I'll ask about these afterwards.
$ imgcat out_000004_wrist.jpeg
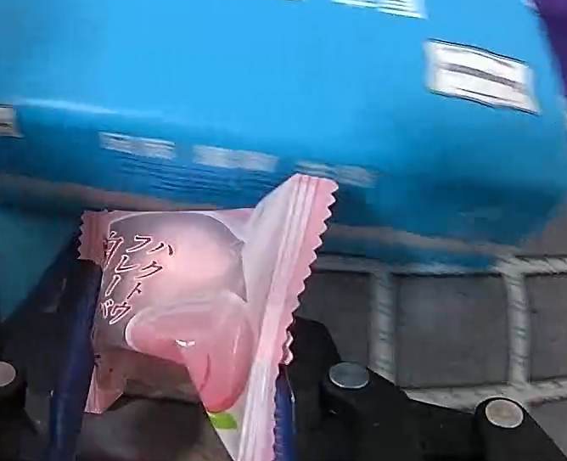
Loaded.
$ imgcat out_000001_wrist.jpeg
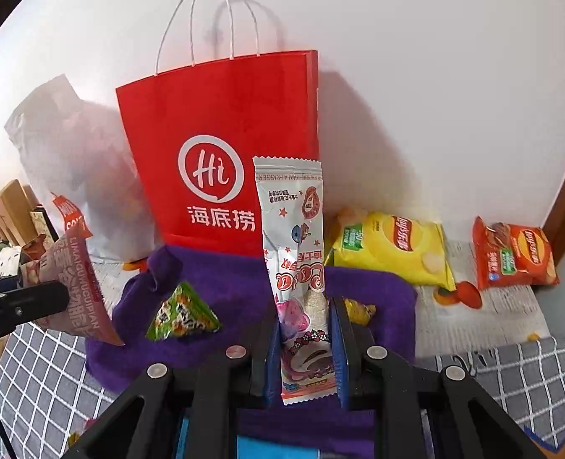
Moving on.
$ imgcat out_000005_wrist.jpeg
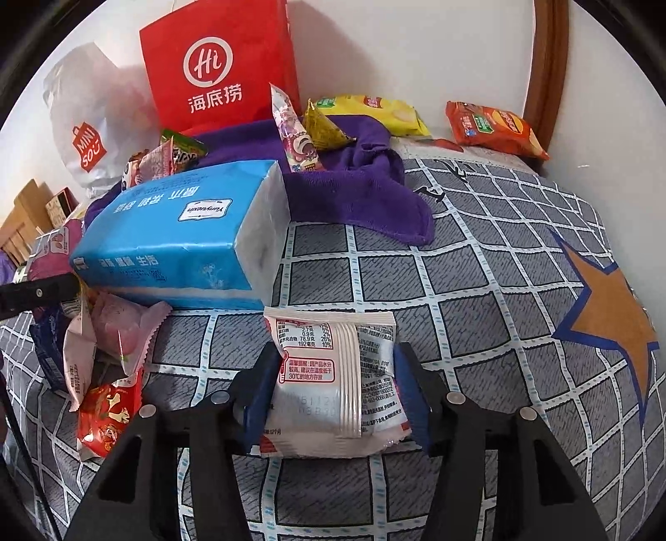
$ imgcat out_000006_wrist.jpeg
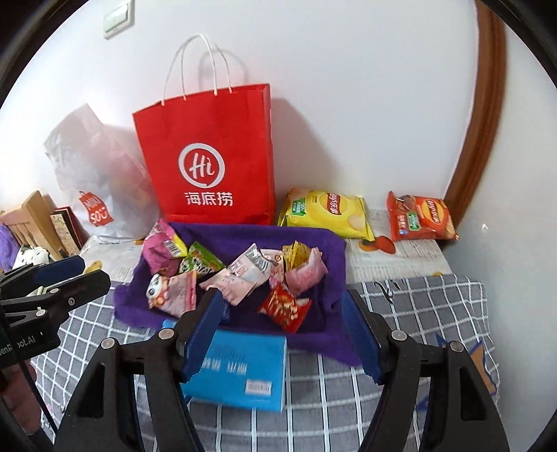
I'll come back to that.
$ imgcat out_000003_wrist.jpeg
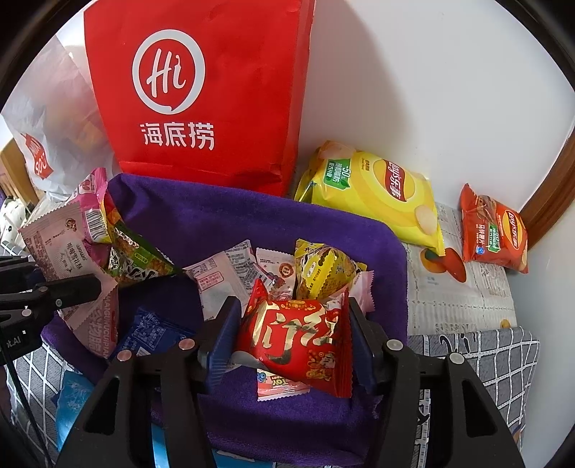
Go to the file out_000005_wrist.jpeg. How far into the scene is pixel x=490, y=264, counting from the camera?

152 mm

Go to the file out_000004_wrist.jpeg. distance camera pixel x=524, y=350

140 mm

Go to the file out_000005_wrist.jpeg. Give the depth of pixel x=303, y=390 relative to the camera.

93 mm

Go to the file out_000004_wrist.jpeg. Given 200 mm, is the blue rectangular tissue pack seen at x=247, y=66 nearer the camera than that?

yes

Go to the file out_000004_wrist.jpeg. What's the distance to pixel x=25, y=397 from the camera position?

73 mm

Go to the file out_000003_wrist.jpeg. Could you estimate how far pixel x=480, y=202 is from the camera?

236 mm

